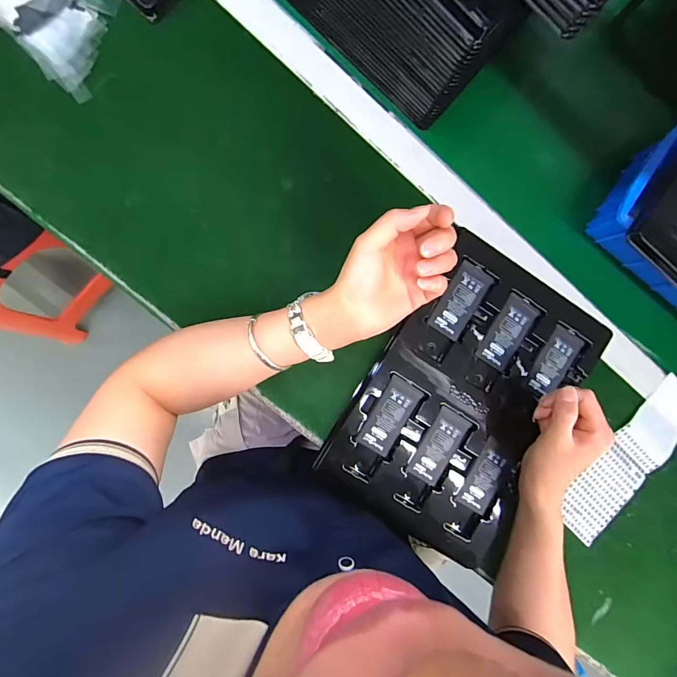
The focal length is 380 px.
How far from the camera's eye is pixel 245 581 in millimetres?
257

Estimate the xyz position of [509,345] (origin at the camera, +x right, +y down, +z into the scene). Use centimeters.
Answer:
(20.2, 0.8, 44.9)

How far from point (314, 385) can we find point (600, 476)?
37.8 cm

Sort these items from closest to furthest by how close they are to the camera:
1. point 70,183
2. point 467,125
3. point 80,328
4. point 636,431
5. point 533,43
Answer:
point 70,183, point 636,431, point 533,43, point 467,125, point 80,328

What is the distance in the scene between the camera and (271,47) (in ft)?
1.373

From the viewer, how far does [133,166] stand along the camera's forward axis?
408 mm

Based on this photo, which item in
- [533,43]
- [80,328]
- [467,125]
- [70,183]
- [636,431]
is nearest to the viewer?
[70,183]

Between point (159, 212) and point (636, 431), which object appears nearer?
point (159, 212)

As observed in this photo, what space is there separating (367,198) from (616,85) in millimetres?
373

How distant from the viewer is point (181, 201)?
42.3cm

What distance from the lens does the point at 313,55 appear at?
1.383 feet

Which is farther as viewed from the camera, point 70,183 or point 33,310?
point 33,310

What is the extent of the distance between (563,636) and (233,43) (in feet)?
2.387

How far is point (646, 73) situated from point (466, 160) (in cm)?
25.7

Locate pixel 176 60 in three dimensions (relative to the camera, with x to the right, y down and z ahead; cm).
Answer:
(-17.4, -29.9, 41.0)

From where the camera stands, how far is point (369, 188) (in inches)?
16.95

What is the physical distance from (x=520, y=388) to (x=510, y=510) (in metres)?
0.144

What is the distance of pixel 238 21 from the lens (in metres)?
0.414

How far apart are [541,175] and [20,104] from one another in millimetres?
667

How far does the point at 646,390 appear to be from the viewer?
1.594 feet

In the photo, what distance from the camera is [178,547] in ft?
0.837

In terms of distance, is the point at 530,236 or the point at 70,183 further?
the point at 530,236

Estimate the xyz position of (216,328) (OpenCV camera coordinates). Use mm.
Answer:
(-119, -9, 372)
